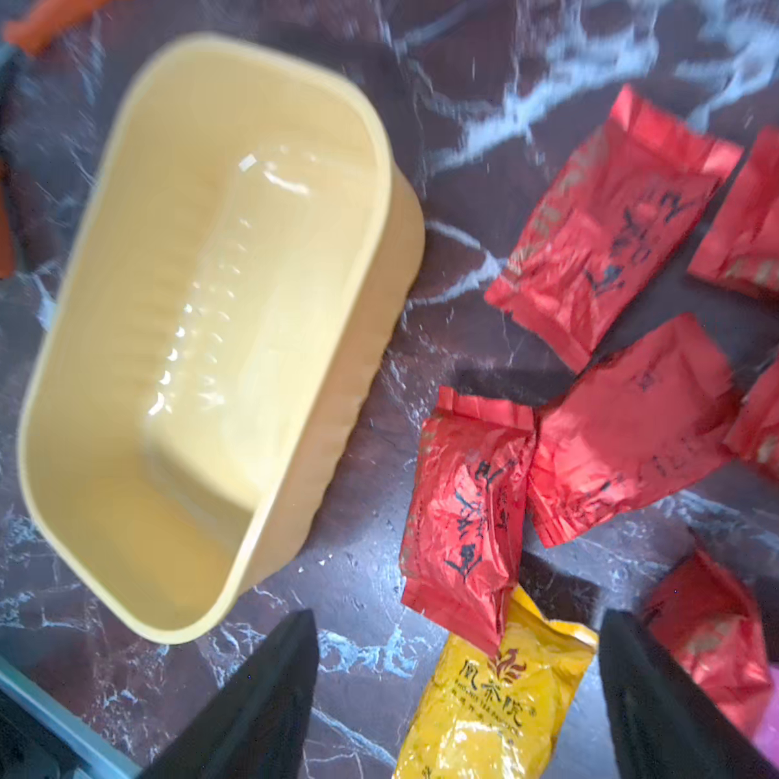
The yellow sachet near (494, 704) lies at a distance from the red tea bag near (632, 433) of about 4.6 inches.
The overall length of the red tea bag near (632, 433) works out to 3.7 inches.
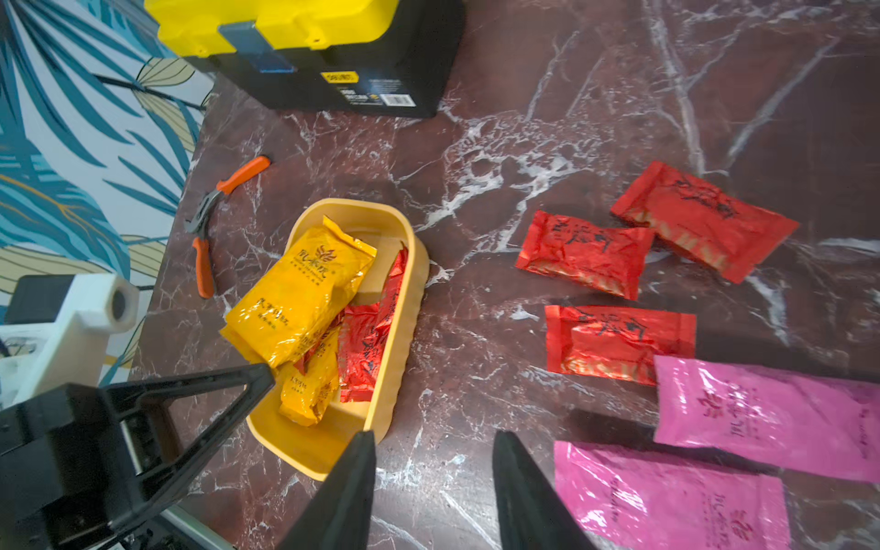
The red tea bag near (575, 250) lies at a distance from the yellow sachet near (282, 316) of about 9.2 inches.
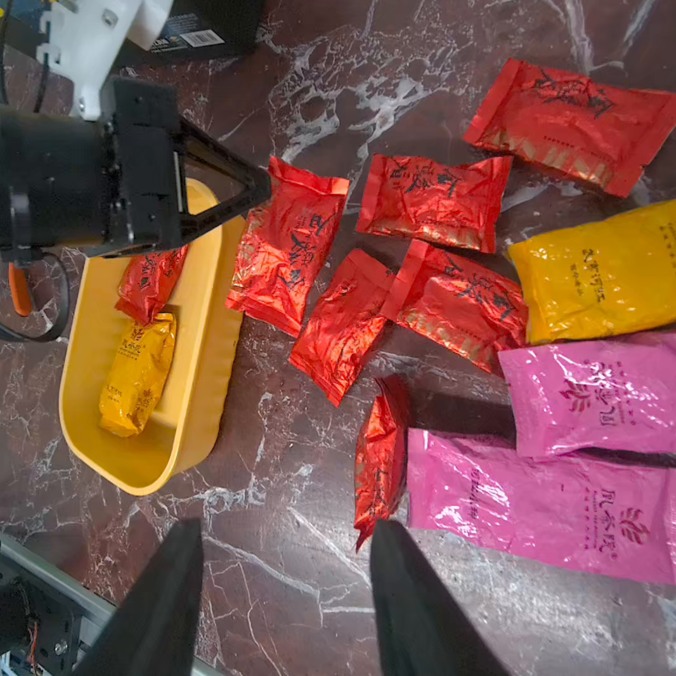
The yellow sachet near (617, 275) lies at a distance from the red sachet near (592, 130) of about 3.1 inches.
